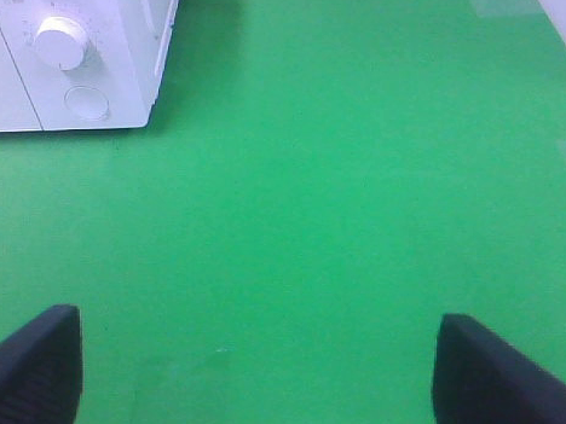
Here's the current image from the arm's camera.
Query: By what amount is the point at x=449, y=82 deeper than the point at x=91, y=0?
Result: About 0.130m.
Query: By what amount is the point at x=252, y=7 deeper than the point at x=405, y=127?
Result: About 0.141m.
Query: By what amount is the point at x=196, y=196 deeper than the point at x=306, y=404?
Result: About 0.113m.
